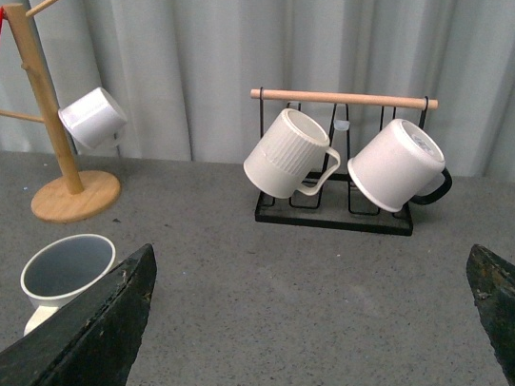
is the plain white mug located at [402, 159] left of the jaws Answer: No.
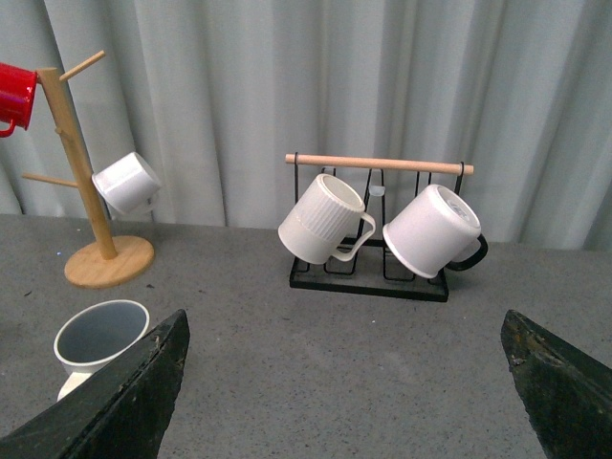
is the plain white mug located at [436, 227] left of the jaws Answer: No.
